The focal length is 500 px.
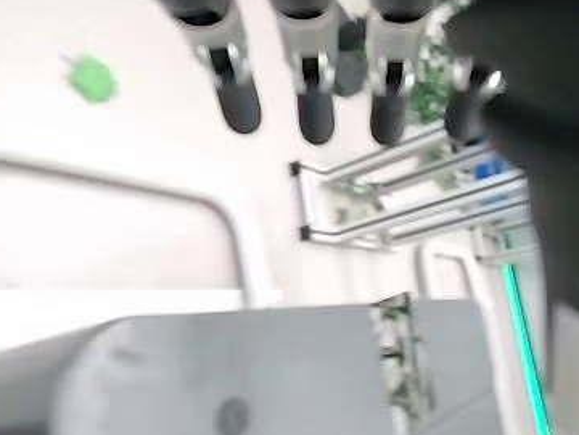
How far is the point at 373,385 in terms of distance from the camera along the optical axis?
0.414 metres

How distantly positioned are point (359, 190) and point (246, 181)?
388 mm

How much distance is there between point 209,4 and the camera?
115 millimetres

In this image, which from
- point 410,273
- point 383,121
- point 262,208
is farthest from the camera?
point 410,273

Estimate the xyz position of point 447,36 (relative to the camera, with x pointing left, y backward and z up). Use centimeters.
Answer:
(-2.4, -7.9, 2.7)

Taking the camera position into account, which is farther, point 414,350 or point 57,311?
point 57,311

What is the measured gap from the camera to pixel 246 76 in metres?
0.160

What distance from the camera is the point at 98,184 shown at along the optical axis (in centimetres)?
81.0

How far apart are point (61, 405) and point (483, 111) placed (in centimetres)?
23.6

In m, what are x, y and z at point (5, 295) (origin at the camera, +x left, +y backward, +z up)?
(0.330, -0.657, -0.098)

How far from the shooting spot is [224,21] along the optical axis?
13.4cm

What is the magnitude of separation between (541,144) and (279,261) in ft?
3.298

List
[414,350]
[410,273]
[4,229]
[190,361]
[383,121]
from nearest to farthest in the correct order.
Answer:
[383,121] < [190,361] < [414,350] < [4,229] < [410,273]

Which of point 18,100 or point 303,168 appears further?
point 303,168

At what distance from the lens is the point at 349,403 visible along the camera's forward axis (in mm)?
381

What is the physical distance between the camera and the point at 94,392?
0.248 metres

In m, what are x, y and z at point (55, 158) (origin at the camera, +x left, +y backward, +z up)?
(0.303, -0.752, 0.071)

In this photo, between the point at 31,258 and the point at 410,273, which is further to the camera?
the point at 410,273

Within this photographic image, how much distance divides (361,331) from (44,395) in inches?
9.70

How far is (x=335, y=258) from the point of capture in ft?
3.999

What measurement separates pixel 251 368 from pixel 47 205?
525 mm

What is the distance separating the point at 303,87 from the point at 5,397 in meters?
0.232

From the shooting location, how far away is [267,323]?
344 mm
